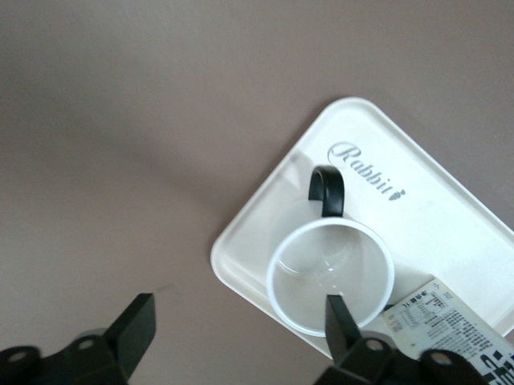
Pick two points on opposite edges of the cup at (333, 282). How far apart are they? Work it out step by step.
Physical span ≈ 11.4 cm
Opposite edges: (289, 213), (361, 326)
Span in the image = √((361 − 289)² + (326 − 213)²) = 134 px
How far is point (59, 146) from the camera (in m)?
0.288
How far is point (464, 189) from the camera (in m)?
0.296
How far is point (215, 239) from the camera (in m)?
0.312
